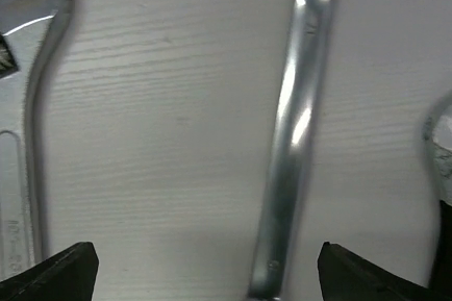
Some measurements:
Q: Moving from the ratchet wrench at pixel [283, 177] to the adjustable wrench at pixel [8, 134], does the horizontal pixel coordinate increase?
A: no
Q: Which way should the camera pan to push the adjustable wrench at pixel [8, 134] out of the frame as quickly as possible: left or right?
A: right
